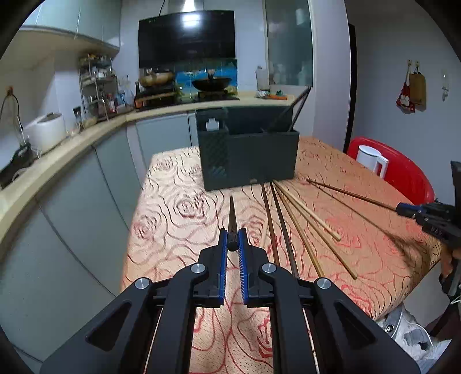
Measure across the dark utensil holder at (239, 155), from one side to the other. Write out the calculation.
Physical span ≈ 16.3 cm
Edges: (246, 107), (253, 183)
Span in the image = √((253 - 246)² + (183 - 107)²) = 76 px
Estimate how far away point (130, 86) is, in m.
1.28
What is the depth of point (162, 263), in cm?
22.6
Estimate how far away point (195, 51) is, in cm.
116.0
